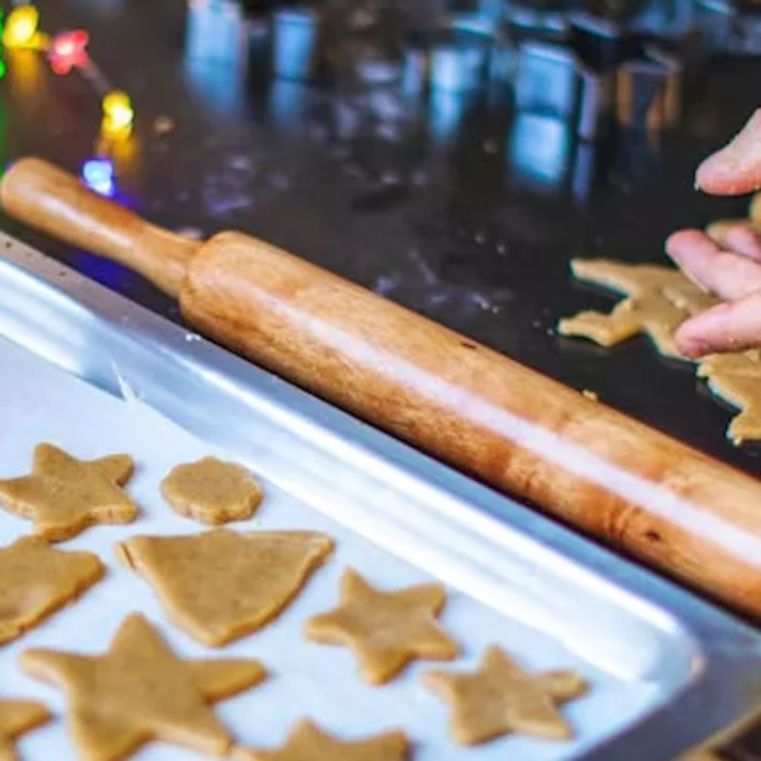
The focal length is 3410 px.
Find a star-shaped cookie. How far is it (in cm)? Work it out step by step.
Pixel: (143, 694)
Edges: (24, 670), (259, 683)
Apparent size = √((259 - 24)² + (683 - 670)²) = 235 px
Actual size ≈ 6.6 cm
Distance = focal length · actual size / apparent size = 3410 · 6.6 / 235 = 95.8 cm
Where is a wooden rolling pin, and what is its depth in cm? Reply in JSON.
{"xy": [630, 489], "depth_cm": 102.9}
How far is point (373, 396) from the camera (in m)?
1.093
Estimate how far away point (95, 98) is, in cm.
134.0
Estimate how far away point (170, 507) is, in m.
1.048
